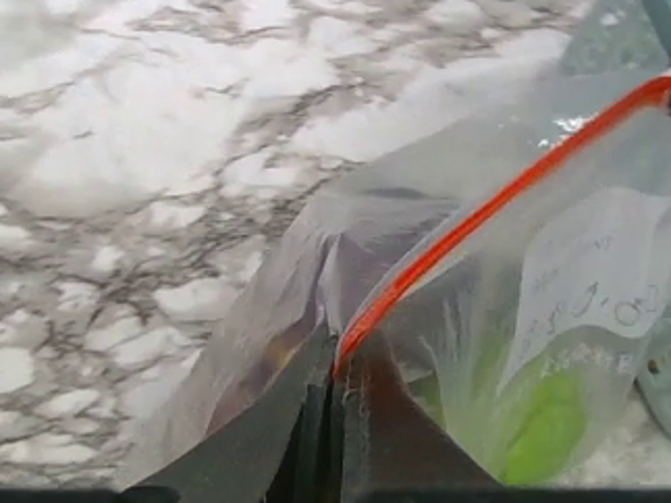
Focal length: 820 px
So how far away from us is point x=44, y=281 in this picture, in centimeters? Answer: 39.0
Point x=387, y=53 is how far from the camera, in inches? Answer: 19.8
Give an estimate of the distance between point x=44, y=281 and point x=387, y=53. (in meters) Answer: 0.245
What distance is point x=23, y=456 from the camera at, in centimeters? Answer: 35.4
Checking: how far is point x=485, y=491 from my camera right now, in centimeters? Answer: 3.4
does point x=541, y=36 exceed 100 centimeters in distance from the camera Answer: no
